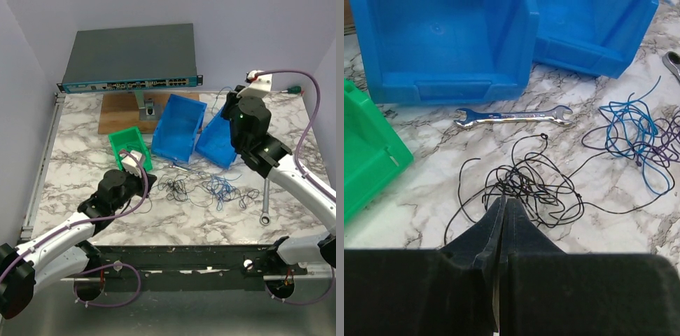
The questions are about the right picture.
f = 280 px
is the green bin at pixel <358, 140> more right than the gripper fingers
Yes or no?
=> No.
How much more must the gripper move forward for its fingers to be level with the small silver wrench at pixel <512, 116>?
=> To be level with the small silver wrench at pixel <512, 116>, the gripper must still advance 17.8 centimetres.
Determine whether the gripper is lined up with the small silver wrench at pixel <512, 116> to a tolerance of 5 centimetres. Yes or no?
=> No.
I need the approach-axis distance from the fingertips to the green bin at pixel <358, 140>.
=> Looking down the gripper's axis, the fingertips are behind the green bin at pixel <358, 140> by 11.2 centimetres.
